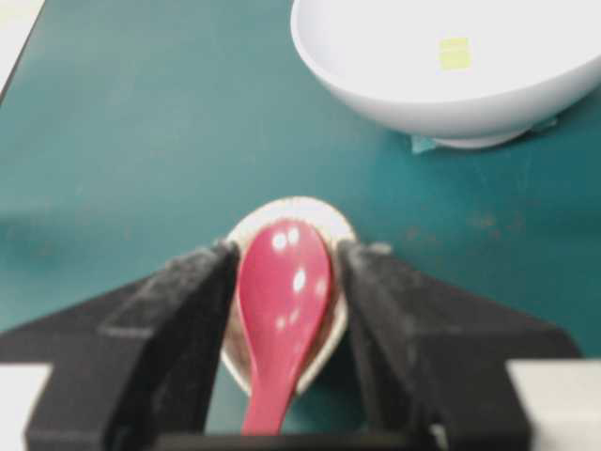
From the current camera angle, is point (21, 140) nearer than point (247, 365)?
No

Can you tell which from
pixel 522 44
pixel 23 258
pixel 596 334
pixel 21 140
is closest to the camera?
pixel 596 334

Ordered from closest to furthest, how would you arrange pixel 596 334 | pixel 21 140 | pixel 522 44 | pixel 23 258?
pixel 596 334, pixel 522 44, pixel 23 258, pixel 21 140

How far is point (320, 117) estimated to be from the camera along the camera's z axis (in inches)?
13.37

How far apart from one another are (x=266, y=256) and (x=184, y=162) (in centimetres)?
12.1

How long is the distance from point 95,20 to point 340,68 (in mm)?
287

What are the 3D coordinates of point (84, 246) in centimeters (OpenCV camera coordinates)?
(-11.7, 0.7, 33.5)

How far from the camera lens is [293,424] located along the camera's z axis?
0.779 ft

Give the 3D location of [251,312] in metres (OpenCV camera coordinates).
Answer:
(-0.018, 0.031, 0.244)

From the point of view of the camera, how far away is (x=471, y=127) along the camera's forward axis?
9.23 inches

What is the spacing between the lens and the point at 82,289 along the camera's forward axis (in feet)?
1.038

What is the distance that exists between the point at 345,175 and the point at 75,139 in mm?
194

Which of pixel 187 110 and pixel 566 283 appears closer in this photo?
pixel 566 283

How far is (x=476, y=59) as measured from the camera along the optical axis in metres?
0.304

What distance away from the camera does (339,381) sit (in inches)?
9.54

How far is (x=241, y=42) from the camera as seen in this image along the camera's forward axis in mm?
405

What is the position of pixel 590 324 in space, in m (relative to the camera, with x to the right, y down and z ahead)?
(0.109, 0.033, 0.226)

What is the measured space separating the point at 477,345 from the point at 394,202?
0.679 ft

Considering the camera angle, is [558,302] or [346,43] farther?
[346,43]

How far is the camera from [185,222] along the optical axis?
0.323 meters

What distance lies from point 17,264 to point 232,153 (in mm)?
136

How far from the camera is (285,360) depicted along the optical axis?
225 millimetres

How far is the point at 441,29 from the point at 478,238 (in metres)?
0.124
